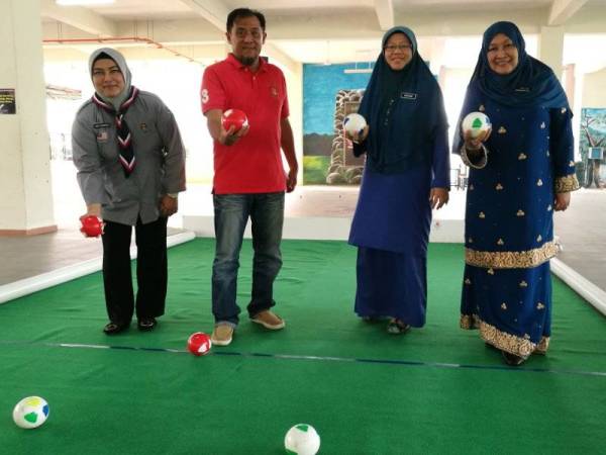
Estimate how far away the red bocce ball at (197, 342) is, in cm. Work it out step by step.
Edges: (186, 344), (211, 344)
Real span ≈ 11.8 cm
Span in the image = 211 - 186 = 25 px
Focal length ≈ 470 px
Distance from the camera = focal length * real span / span in the image = 470 * 11.8 / 25 = 221.8 cm
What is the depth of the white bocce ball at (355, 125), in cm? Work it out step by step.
Edges: (363, 116), (346, 133)
Real span ≈ 11.3 cm
Span in the image = sqrt((363 - 346)^2 + (133 - 116)^2) = 24 px
Distance from the camera = focal length * real span / span in the image = 470 * 11.3 / 24 = 221.3 cm
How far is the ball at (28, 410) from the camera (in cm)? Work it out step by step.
Edges: (12, 412), (49, 412)
Real span ≈ 12.7 cm
Span in the image = 49 - 12 = 37 px
Distance from the camera = focal length * real span / span in the image = 470 * 12.7 / 37 = 161.3 cm
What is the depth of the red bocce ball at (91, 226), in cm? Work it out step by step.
Edges: (80, 226), (103, 226)
Real span ≈ 11.1 cm
Span in the image = 103 - 80 = 23 px
Distance from the camera = focal length * real span / span in the image = 470 * 11.1 / 23 = 226.8 cm
